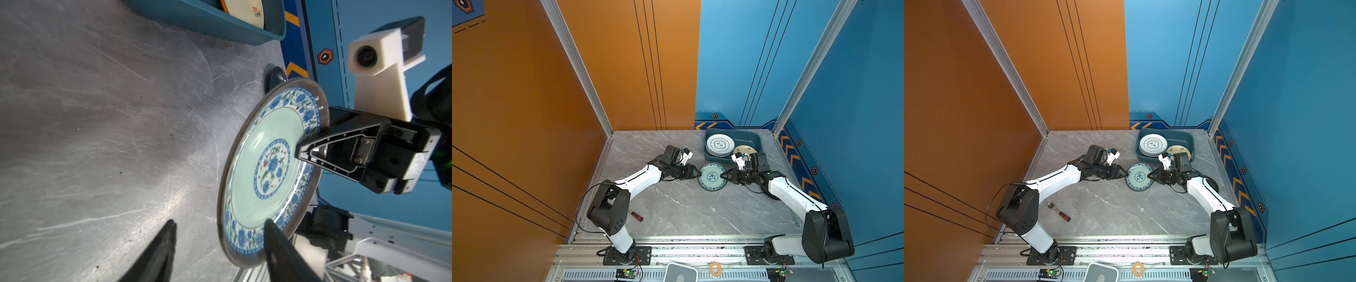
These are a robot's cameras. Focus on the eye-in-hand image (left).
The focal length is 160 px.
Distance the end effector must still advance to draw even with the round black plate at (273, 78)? Depth-wise, along the approach, the round black plate at (273, 78) lies in front of the fingers by 39.5cm.
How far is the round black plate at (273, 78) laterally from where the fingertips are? Lining my fingers up with the round black plate at (273, 78) takes a sideways move of 15.3cm right.
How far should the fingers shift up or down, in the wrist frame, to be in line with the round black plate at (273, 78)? To line the gripper up with the round black plate at (273, 78) in its own frame, it must move 3.2cm up.
